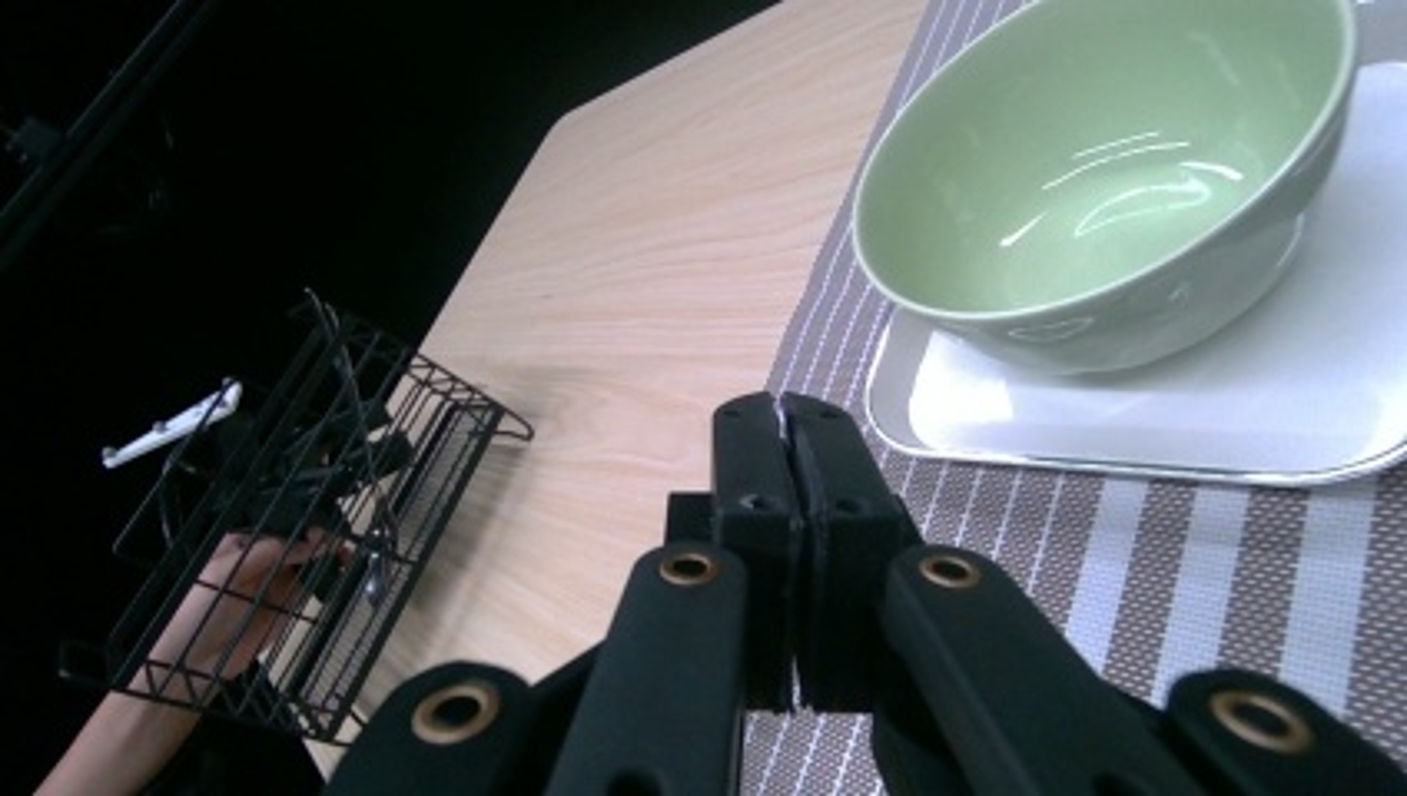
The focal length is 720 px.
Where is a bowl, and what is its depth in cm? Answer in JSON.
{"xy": [1100, 160], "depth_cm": 23.3}
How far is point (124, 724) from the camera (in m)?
0.445
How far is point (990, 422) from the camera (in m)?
0.235
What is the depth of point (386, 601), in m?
0.432
